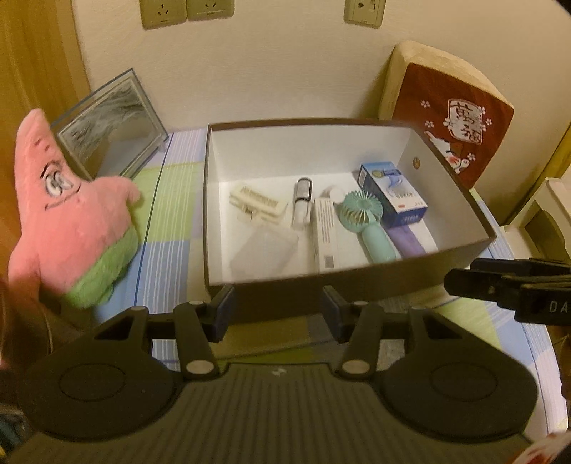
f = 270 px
Which of these is closer to the viewer: the pink plush at 71,214 or the point at 199,197? Answer in a sentence. The pink plush at 71,214 is closer to the camera.
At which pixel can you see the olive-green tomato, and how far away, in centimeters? I can't see the olive-green tomato here.
